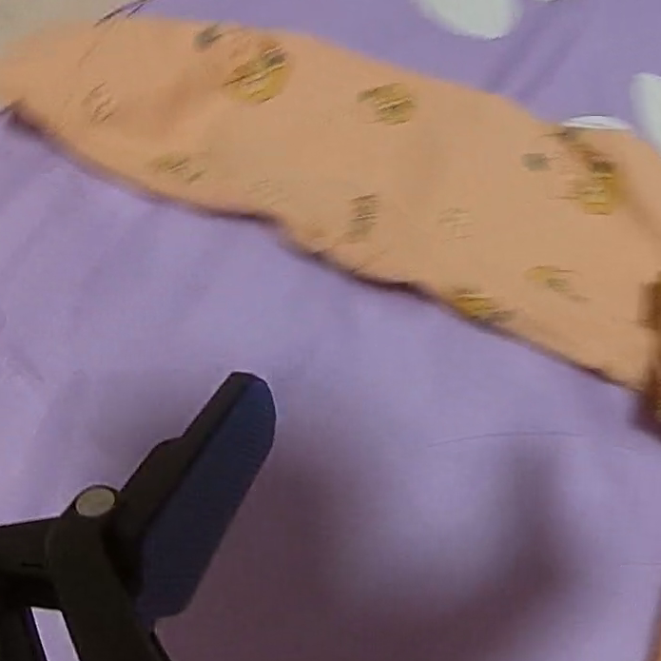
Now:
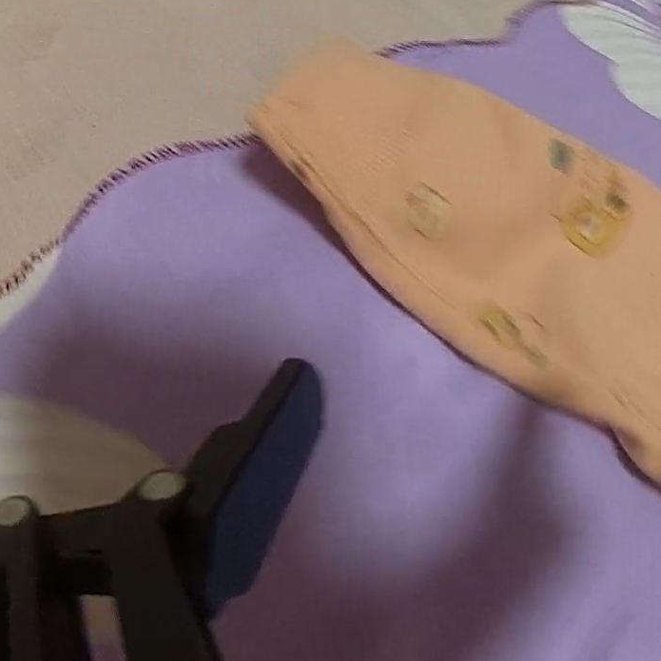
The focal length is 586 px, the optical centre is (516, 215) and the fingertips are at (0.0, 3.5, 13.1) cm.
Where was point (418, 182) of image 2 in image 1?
[90, 90]
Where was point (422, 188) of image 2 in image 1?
[92, 93]
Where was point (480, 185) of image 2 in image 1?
[140, 78]
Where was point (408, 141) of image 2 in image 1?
[83, 67]
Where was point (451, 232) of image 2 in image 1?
[120, 115]
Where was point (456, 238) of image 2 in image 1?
[125, 117]
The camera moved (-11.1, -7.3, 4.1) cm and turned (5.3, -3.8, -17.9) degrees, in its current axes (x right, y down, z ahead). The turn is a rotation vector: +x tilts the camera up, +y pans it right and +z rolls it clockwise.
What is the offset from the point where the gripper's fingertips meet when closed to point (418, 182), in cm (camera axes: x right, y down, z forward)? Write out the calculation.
Match in image 1: (90, 90)
Lens distortion: too large to triangulate
Depth ≈ 16.6 cm
Right of the camera = (x - centre x) * depth / focal length = (418 - 516) * 16.6 / 586 = -2.8 cm
Down from the camera = (y - centre y) * depth / focal length = (182 - 215) * 16.6 / 586 = -0.9 cm
Offset = (right, down, depth) - fingertips = (-2.8, -0.9, 16.6) - (0.0, 3.5, 13.1) = (-2.8, -4.4, 3.5) cm
Between the fingers? no
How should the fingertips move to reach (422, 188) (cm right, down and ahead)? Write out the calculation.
Match in image 1: (92, 93)
Lens distortion: too large to triangulate
Depth ≈ 16.6 cm
Right of the camera = (x - centre x) * depth / focal length = (422 - 516) * 16.6 / 586 = -2.7 cm
Down from the camera = (y - centre y) * depth / focal length = (188 - 215) * 16.6 / 586 = -0.8 cm
Offset = (right, down, depth) - fingertips = (-2.7, -0.8, 16.6) - (0.0, 3.5, 13.1) = (-2.7, -4.3, 3.5) cm
Between the fingers? no
